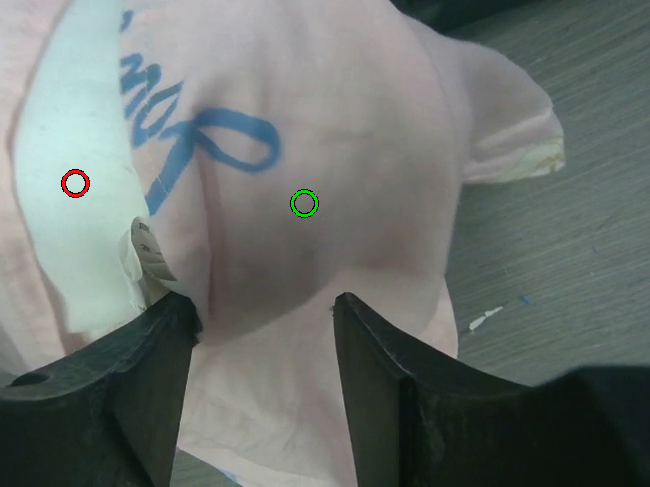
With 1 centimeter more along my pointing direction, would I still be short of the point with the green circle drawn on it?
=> yes
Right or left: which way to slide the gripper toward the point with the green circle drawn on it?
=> right
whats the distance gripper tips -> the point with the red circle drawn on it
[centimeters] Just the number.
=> 6.9
